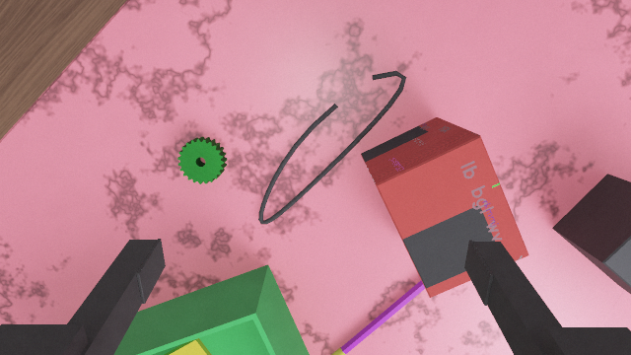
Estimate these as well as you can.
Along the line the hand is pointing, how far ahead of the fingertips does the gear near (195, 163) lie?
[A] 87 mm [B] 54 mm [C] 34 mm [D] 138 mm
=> [D] 138 mm
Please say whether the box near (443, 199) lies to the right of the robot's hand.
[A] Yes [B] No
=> [A] Yes
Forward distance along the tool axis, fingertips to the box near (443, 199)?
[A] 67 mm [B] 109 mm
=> [A] 67 mm
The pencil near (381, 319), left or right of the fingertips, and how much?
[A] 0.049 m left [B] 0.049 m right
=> [B] 0.049 m right
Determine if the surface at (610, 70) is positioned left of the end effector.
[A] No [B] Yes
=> [A] No
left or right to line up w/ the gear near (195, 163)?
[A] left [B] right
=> [A] left
